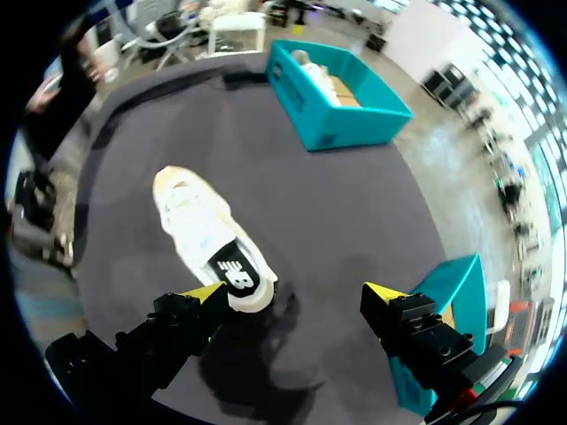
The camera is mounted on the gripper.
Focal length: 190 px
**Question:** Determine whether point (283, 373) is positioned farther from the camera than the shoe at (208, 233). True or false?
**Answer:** True.

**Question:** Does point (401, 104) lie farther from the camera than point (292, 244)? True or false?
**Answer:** True.

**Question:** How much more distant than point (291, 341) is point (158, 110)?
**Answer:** Around 7.1 cm.

